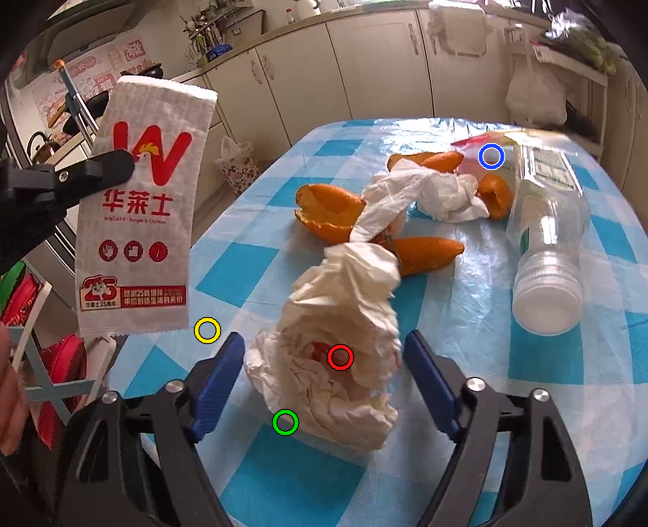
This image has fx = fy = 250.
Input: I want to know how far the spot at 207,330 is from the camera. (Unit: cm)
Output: The camera's distance to the spot at 207,330 comes out to 16 centimetres.
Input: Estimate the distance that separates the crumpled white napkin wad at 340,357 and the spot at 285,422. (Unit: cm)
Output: The 3D distance between the crumpled white napkin wad at 340,357 and the spot at 285,422 comes to 6 centimetres.
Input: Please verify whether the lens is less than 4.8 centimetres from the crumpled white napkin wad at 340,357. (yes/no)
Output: No
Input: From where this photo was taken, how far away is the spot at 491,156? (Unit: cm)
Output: The spot at 491,156 appears at a camera distance of 19 centimetres.
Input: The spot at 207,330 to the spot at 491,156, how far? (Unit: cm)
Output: A string stretched from the spot at 207,330 to the spot at 491,156 would measure 29 centimetres.
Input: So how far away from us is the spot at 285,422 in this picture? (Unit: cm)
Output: The distance between the lens and the spot at 285,422 is 11 centimetres.
